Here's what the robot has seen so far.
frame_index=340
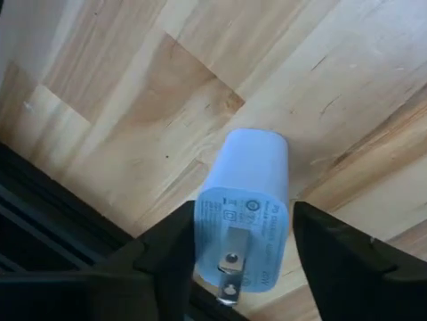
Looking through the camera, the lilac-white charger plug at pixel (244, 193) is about 80 mm away.
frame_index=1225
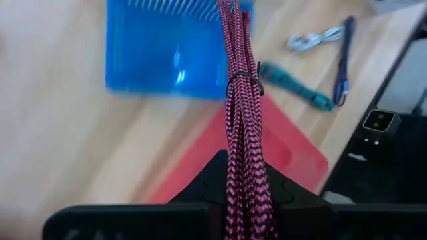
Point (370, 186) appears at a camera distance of 438 mm.
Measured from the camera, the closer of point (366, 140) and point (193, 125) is point (193, 125).
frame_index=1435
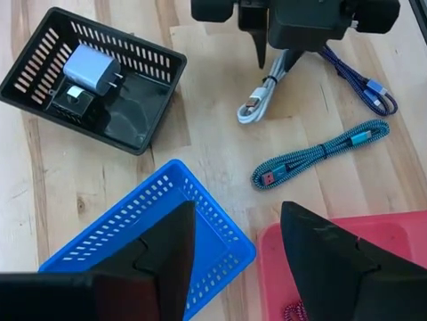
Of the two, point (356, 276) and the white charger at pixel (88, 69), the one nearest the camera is point (356, 276).
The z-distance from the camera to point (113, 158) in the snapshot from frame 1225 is 275 mm.
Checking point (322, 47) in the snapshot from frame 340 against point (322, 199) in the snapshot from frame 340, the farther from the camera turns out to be point (322, 199) in the snapshot from frame 340.
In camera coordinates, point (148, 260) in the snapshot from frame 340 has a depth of 62 mm.
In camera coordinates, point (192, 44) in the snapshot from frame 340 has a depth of 104 mm.
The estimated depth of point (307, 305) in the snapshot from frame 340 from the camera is 156 mm.
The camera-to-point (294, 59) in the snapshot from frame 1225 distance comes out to 352 mm.
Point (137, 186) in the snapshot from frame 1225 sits 292 mm from the camera.
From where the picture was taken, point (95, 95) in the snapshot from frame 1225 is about 256 mm away.
